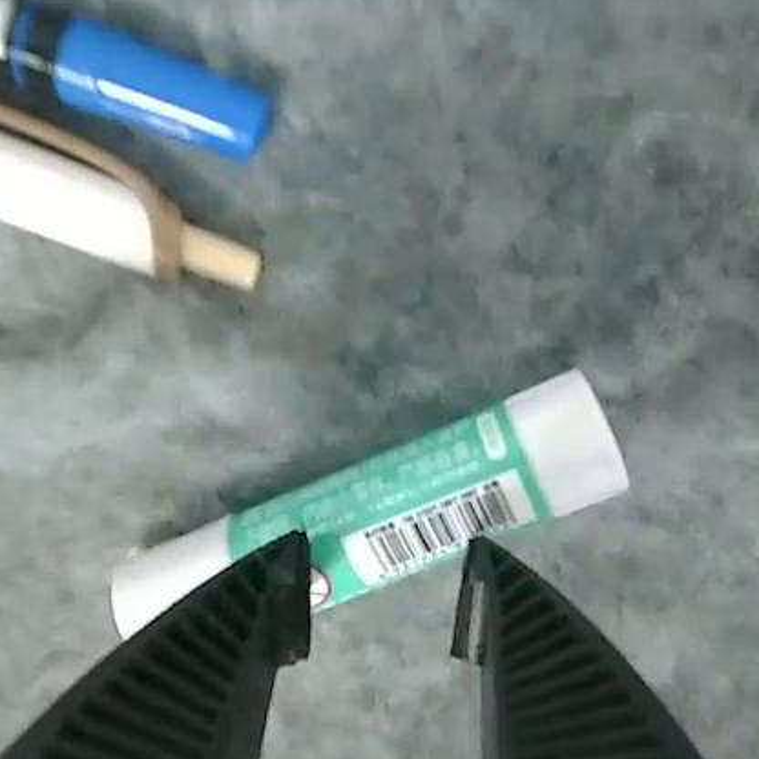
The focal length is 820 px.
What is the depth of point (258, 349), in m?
0.127
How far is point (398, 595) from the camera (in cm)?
15.0
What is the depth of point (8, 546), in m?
0.144
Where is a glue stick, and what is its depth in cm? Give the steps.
Pixel: (393, 508)
Edge pixels: (340, 472), (387, 583)
Apparent size = √((387 − 340)² + (583 − 472)²) = 121 px
Actual size ≈ 1.8 cm
Distance from the camera = focal length × actual size / apparent size = 820 × 1.8 / 121 = 12.2 cm
